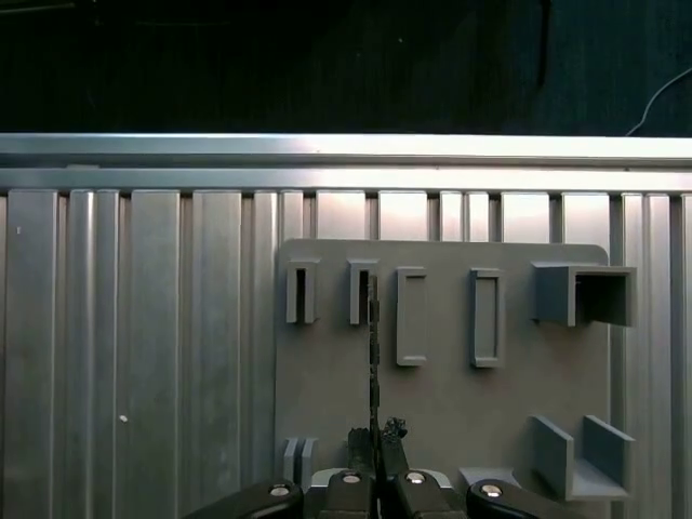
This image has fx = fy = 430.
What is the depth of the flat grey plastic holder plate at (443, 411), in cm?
26.6
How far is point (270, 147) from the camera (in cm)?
27.0
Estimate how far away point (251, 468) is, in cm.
26.8
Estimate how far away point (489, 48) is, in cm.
105.4
